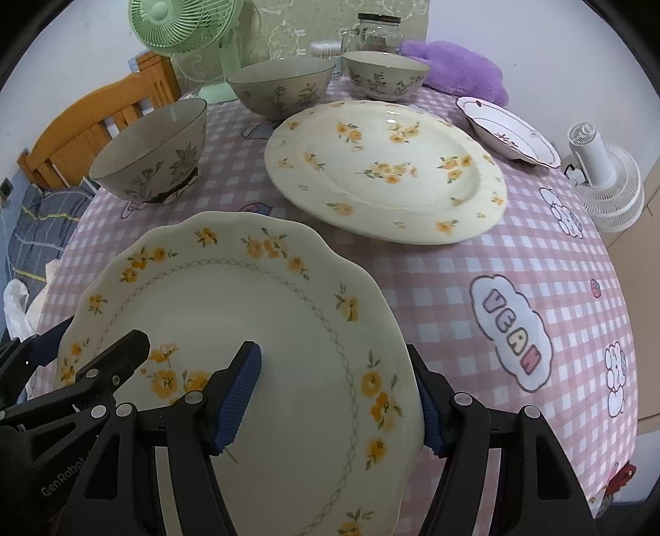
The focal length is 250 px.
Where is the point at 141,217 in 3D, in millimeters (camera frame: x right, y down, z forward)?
(-186, -65, 198)

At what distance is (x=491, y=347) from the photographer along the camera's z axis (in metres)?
0.140

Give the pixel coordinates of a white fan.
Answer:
(606,185)

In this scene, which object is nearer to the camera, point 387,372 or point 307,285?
point 387,372

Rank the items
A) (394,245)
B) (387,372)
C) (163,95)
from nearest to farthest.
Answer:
(387,372), (394,245), (163,95)

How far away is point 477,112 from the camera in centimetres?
27.8

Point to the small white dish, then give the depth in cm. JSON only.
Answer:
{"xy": [507, 130], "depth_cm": 27.7}

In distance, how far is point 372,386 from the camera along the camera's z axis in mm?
96

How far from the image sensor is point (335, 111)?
22.0 cm

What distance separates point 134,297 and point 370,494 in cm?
17.4

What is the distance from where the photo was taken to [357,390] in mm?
100

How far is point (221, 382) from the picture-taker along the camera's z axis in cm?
8.3

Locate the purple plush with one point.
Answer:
(457,70)

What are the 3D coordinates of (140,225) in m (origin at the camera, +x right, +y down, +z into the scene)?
(-0.181, -0.056, 0.193)

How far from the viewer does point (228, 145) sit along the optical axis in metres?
0.244

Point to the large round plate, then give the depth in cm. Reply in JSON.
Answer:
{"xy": [383, 169], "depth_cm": 20.9}

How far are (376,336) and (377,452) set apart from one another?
0.157 ft

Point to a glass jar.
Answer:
(377, 30)

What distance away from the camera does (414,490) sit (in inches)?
4.02

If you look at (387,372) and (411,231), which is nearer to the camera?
(387,372)

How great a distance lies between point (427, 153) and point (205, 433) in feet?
0.893

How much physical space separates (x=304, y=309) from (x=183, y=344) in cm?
7.7
